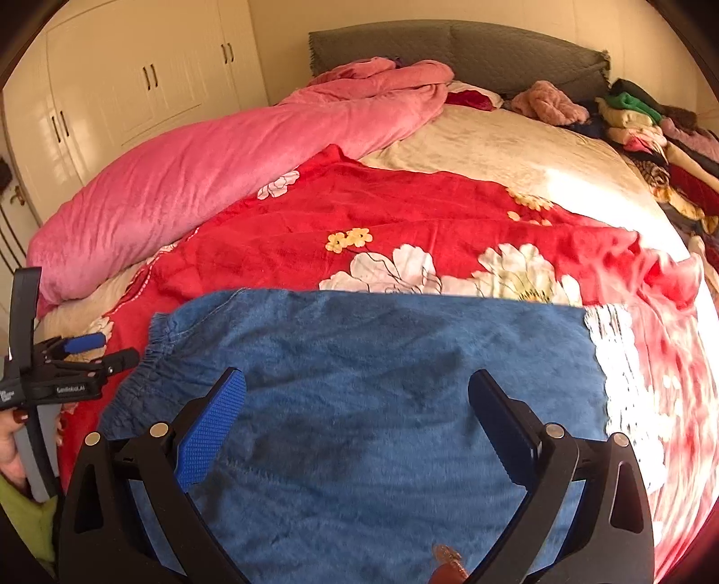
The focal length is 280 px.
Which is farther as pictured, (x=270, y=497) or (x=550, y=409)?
(x=550, y=409)

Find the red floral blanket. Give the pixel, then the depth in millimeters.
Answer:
(382, 216), 352 millimeters

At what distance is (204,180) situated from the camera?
401mm

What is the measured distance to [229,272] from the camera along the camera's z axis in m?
0.307

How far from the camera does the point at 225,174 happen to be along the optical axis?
1.371 feet

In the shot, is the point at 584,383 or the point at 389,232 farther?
the point at 389,232

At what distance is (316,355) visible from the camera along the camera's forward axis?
21.1cm

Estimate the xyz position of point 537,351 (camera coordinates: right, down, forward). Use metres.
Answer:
(0.149, 0.046, 0.189)

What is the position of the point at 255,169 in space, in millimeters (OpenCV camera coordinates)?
(-185, -230, 443)

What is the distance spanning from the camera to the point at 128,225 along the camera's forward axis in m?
0.342

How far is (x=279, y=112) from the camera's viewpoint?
0.484 meters

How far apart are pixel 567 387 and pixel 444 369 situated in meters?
0.115

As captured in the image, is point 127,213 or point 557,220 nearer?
point 557,220

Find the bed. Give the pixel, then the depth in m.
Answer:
(517, 153), 0.583 m

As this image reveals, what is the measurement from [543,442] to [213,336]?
0.251m

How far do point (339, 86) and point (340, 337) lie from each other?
1.061m

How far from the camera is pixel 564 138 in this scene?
2.486 feet

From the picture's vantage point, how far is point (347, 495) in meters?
0.141

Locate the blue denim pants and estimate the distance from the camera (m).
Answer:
(360, 404), 0.186 m

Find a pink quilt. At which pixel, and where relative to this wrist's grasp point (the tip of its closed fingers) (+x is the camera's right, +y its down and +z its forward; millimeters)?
(216, 166), offset (-251, -265, 278)

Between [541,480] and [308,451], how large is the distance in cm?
15.3
